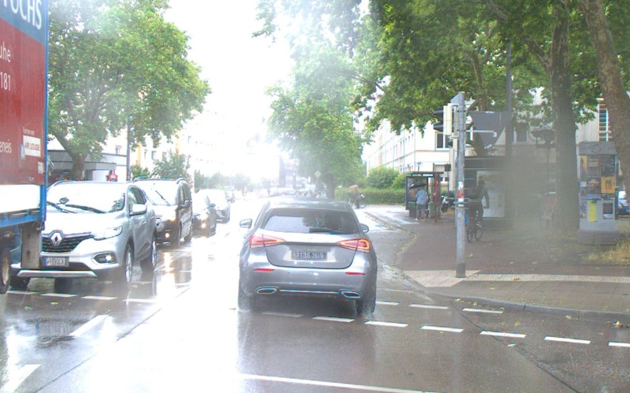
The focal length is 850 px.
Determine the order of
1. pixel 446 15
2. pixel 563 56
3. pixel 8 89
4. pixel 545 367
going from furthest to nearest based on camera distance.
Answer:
pixel 446 15 → pixel 563 56 → pixel 545 367 → pixel 8 89

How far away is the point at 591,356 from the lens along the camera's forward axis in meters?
8.66

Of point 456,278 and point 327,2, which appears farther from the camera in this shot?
point 327,2

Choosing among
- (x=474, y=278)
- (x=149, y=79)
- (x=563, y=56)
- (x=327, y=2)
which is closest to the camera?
(x=474, y=278)

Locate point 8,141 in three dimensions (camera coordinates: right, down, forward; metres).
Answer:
(-2.46, -0.42, 6.77)

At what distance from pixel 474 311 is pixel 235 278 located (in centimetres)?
388

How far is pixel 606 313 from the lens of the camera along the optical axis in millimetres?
11417

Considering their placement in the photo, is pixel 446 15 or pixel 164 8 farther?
pixel 164 8

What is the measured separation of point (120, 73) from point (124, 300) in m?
47.9

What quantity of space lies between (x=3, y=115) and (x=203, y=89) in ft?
177

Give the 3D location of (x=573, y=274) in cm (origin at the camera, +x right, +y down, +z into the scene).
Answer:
(495, 143, 1631)

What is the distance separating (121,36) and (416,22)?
26922 mm

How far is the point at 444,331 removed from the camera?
1000 cm

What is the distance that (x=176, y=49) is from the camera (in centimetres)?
5546

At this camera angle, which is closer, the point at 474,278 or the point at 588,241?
the point at 474,278

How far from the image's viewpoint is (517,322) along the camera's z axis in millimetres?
11073

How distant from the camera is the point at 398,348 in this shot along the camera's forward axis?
9923 mm

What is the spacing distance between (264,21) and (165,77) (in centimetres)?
2506

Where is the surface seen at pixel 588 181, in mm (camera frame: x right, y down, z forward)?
(7614, -393, 23599)

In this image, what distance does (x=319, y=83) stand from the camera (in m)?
40.6

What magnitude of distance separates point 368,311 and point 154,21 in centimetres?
5072

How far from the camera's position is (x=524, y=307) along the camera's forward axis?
1201cm

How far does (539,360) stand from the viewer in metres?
8.28
